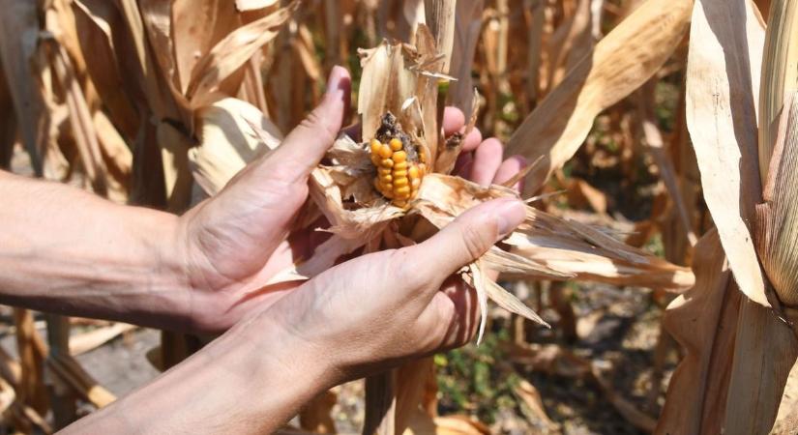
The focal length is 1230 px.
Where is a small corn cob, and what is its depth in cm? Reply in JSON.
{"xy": [396, 163], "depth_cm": 62.8}
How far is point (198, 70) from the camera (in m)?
0.726
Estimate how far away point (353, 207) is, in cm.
66.2
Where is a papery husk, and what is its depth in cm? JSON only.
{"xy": [550, 242], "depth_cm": 67.7}
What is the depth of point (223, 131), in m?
0.725
